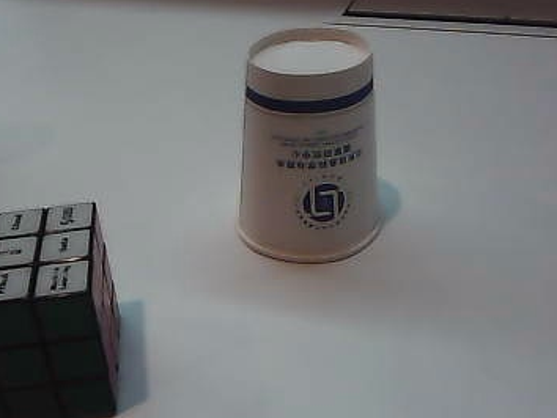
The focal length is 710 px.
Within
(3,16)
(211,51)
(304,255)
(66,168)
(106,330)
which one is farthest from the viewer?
(3,16)

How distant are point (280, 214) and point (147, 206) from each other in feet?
0.288

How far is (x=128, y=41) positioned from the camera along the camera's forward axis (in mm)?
571

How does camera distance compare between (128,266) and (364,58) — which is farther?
(128,266)

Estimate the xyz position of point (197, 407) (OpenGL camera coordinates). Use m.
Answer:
(-0.030, -0.074, -0.262)

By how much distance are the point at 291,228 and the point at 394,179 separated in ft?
0.285

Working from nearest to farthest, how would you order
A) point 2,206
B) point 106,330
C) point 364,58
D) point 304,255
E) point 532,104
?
point 106,330 → point 364,58 → point 304,255 → point 2,206 → point 532,104

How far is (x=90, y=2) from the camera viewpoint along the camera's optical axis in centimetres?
65.3

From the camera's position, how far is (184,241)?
1.146 ft

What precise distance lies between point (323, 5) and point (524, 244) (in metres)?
0.343

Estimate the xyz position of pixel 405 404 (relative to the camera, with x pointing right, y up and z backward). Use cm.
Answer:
(4.6, -7.1, -26.2)

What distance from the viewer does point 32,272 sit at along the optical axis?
0.236m

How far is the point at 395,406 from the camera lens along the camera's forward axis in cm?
26.1

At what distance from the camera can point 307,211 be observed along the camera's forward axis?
0.320m

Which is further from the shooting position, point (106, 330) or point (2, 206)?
point (2, 206)

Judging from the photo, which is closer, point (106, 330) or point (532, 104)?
point (106, 330)

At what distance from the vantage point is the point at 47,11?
0.639 meters

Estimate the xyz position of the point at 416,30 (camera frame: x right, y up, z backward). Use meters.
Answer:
(0.102, 0.133, -0.559)

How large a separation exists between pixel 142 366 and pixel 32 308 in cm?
6.5

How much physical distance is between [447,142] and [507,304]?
13.8 cm

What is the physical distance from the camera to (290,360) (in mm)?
281

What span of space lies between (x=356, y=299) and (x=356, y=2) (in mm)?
371

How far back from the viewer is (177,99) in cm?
48.0
